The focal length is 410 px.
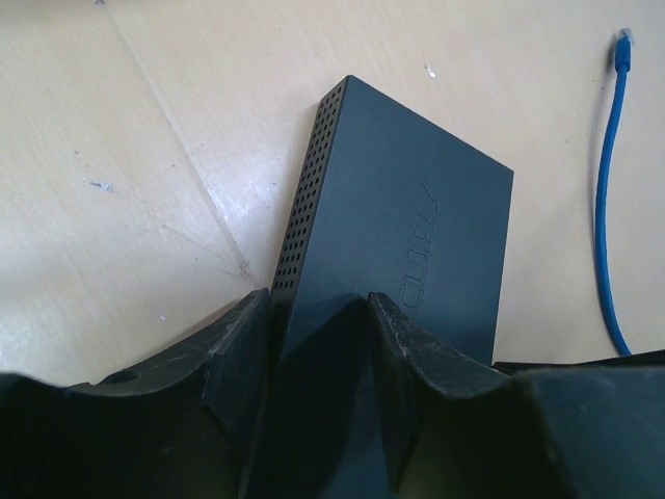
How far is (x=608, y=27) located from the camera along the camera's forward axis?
0.314 meters

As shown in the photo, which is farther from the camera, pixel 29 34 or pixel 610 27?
pixel 610 27

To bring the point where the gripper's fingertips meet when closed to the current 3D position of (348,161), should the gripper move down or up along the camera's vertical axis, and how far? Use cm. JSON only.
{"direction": "up", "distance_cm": 5.1}

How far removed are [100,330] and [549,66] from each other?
30.1cm

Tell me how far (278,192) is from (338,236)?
0.035m

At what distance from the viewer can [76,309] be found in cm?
12.6

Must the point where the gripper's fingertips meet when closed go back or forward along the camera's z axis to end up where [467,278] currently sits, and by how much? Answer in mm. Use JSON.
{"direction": "forward", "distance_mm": 26}

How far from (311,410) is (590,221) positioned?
0.792ft

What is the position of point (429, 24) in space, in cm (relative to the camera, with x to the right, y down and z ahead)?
(5.1, -12.5, 21.8)

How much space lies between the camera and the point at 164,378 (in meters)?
0.073

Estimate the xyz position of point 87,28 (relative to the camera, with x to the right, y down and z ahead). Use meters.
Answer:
(-0.084, -0.076, 0.136)

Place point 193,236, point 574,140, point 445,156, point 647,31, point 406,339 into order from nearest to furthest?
point 406,339, point 193,236, point 445,156, point 574,140, point 647,31

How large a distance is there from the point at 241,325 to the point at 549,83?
26.6cm

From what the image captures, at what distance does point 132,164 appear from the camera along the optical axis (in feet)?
0.454

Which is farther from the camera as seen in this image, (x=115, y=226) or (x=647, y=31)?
(x=647, y=31)

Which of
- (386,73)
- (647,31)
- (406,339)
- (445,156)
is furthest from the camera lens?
(647,31)

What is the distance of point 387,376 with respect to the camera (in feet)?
0.370

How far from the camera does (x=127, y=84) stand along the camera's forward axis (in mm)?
140

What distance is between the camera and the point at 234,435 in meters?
0.102

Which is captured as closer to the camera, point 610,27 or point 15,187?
point 15,187

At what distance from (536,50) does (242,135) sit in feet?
0.715

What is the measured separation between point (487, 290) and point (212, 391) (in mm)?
134

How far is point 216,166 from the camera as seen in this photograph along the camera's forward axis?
15.3cm

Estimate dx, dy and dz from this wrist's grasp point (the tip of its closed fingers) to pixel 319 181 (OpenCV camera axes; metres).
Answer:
(0.000, -0.044, 0.001)

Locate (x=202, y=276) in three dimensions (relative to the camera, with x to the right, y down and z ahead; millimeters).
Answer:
(-48, 7, 146)

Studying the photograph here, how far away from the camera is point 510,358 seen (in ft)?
0.728

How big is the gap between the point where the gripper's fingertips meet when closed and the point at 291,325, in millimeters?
18
